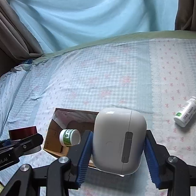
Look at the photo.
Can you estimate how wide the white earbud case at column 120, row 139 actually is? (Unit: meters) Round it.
roughly 0.04 m
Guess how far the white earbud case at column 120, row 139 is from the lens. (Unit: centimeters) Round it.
roughly 9 cm
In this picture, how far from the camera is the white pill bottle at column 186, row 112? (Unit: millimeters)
roughly 377 mm
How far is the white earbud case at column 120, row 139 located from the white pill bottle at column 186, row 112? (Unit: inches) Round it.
roughly 14 in
